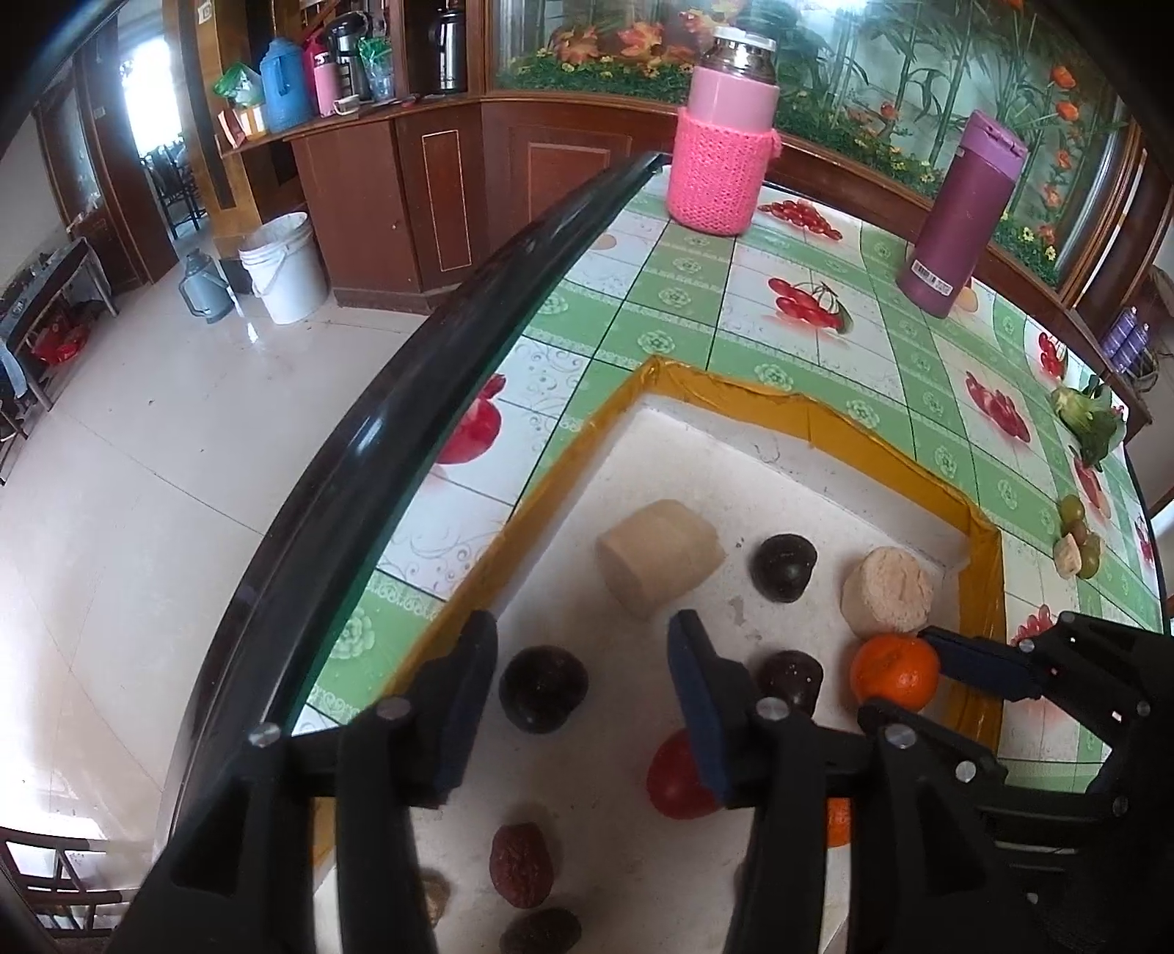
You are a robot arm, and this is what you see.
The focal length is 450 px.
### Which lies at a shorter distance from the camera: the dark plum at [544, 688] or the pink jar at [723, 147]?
The dark plum.

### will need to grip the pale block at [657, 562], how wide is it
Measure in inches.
1.7 inches.

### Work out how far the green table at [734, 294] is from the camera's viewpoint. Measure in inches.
10.5 inches.

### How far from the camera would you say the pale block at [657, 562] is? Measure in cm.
14.0 centimetres.

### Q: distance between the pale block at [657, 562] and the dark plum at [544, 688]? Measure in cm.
5.3 centimetres.

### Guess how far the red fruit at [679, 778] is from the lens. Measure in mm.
109 millimetres.

